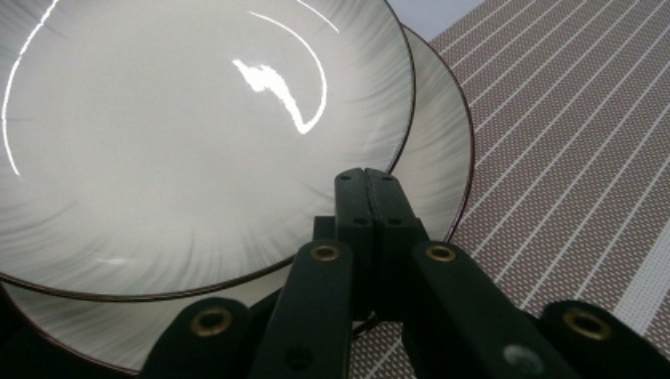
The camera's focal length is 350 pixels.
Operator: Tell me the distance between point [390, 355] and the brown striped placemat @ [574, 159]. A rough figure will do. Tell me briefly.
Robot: approx 0.13 m
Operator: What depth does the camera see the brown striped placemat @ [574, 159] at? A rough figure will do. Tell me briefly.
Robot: Roughly 0.17 m from the viewpoint.
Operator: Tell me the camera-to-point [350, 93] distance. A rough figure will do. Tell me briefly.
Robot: 0.18 m, roughly.
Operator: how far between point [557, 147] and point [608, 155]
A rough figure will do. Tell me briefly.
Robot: Roughly 0.02 m in a straight line.
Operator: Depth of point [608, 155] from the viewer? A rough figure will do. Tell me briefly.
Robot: Its depth is about 0.17 m.
